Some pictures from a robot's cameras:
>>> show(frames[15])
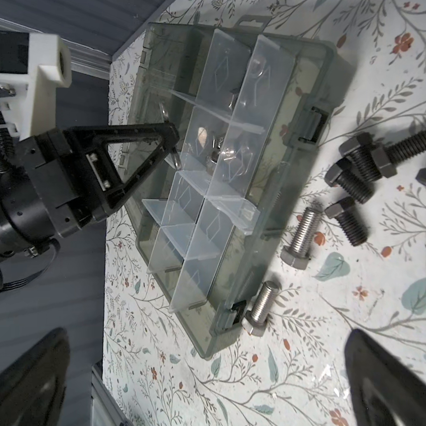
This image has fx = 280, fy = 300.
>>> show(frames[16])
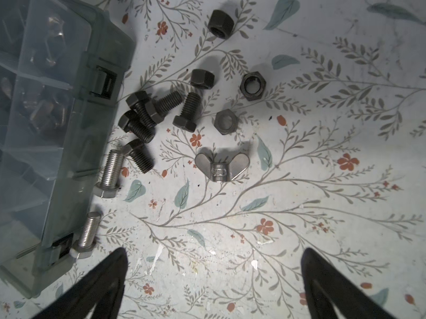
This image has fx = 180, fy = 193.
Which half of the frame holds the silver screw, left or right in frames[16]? Left.
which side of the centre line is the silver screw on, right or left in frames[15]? Right.
